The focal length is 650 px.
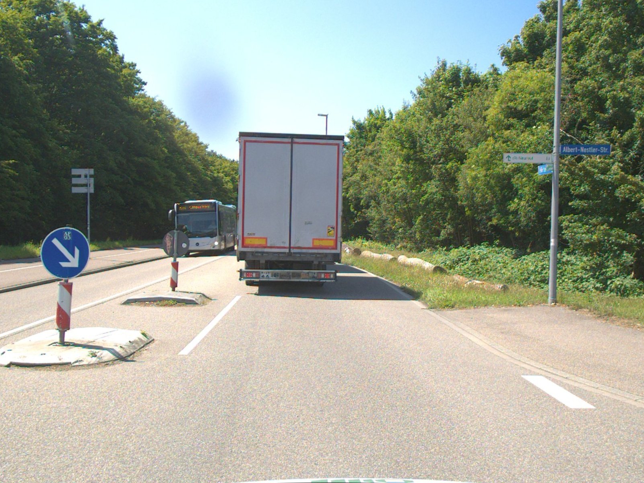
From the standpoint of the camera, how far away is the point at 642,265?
18.8 m

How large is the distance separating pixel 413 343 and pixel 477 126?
65.2ft

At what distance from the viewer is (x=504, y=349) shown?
8.89 metres

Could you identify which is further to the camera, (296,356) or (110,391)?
(296,356)

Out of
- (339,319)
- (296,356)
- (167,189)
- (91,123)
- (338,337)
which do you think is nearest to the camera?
(296,356)

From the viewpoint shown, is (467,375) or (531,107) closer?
(467,375)

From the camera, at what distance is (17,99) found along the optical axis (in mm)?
40974

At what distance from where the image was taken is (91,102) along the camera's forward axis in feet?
166

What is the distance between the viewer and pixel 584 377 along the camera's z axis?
7.18 metres

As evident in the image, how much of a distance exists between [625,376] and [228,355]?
464 cm

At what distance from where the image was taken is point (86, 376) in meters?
6.99

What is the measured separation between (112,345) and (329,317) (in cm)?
478

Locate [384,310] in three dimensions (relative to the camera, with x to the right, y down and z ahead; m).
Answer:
(1.27, 1.33, 13.15)

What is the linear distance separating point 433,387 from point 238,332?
13.9ft

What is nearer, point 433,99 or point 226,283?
point 226,283

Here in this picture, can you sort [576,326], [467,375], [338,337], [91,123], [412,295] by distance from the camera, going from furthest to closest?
[91,123] > [412,295] > [576,326] > [338,337] > [467,375]

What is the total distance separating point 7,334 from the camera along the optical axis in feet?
31.4

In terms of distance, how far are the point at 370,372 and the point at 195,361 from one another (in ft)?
6.81

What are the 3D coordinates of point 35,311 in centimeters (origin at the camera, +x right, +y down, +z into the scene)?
(-551, 129, 1256)

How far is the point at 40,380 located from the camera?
682 cm

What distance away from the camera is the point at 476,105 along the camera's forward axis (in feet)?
95.2

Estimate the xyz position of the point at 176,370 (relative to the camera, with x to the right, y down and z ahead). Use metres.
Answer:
(-1.63, 1.38, 7.29)

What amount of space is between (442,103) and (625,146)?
1975 centimetres
